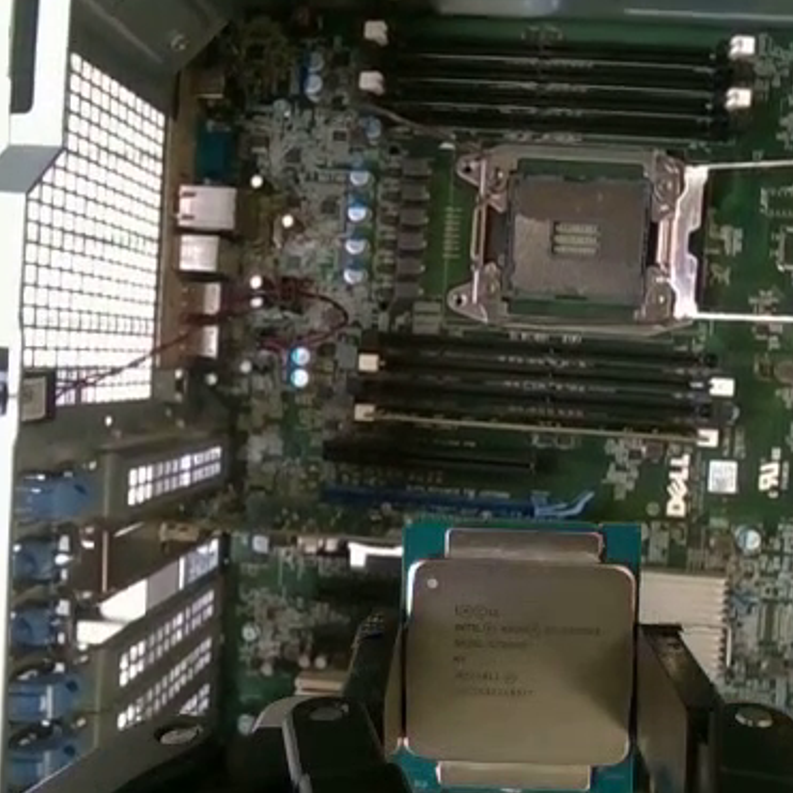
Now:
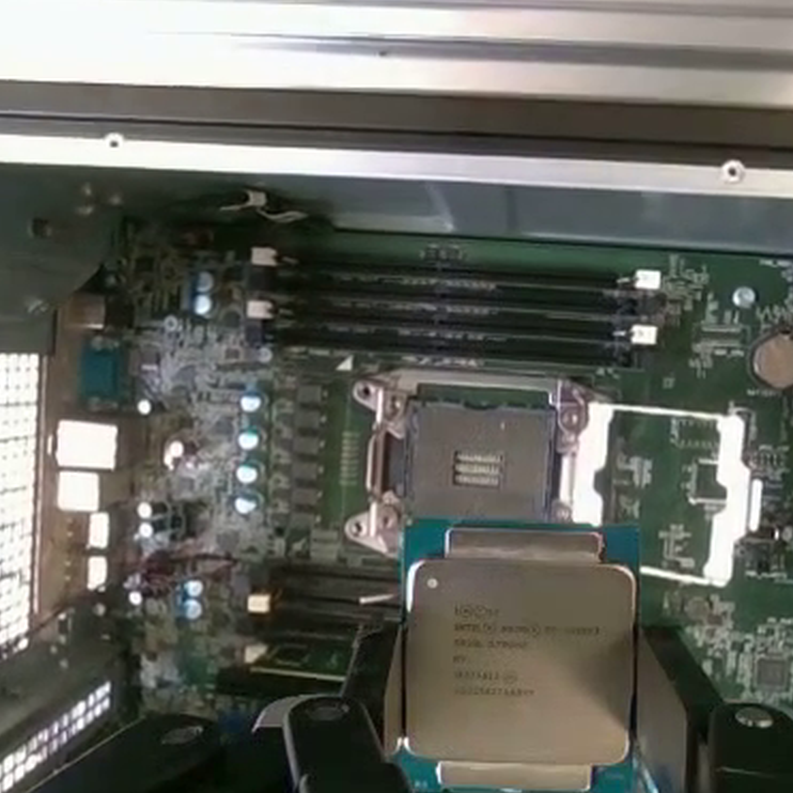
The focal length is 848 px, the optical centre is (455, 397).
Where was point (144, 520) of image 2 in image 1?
[254, 292]
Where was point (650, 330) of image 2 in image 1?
[745, 93]
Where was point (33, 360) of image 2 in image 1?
[160, 118]
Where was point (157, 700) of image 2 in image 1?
[261, 474]
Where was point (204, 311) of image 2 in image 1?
[314, 92]
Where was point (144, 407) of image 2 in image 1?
[257, 182]
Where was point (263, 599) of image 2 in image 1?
[373, 358]
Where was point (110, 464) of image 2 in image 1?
[230, 226]
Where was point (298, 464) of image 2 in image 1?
[403, 237]
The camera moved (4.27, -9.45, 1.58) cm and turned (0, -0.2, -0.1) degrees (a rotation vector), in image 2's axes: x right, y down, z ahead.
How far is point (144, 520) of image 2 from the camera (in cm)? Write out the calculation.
In image 1: (254, 292)
Lens distortion: small
Corrected for the turn = (254, 292) rotated by (0, 0.2, 0.1) degrees = (257, 292)
Disparity in y = 292 - 520 = -228 px
Pixels from centre = 292 - 397 = -105 px
Depth = (focal length * move down - pixels from centre * move ahead) / disparity = (848 * (-9.45) - (-105) * 1.58) / (-228) = (-8013.6 - (-165.9)) / (-228) = -7847.7 / (-228) = 34.4 cm
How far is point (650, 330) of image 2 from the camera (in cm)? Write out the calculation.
In image 1: (745, 93)
Lens distortion: small
Corrected for the turn = (745, 93) rotated by (0, 0.2, 0.1) degrees = (749, 93)
Disparity in y = 93 - 330 = -237 px
Pixels from centre = 93 - 397 = -304 px
Depth = (focal length * move down - pixels from centre * move ahead) / disparity = (848 * (-9.45) - (-304) * 1.58) / (-237) = (-8013.6 - (-480.32)) / (-237) = -7533.28 / (-237) = 31.8 cm
